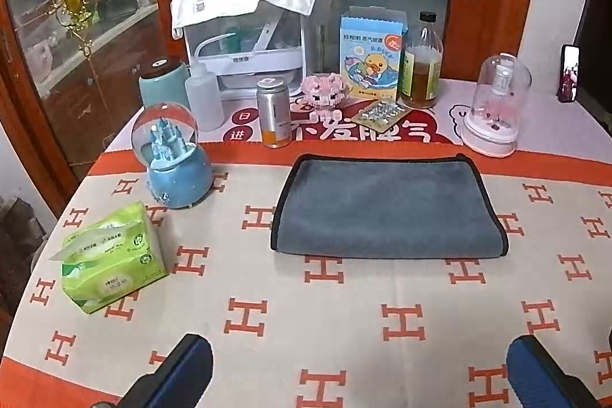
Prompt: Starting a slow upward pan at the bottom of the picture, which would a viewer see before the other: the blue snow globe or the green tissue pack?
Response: the green tissue pack

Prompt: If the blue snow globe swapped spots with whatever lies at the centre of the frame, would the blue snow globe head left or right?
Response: right

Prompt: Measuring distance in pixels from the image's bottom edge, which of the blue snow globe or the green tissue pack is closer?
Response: the green tissue pack

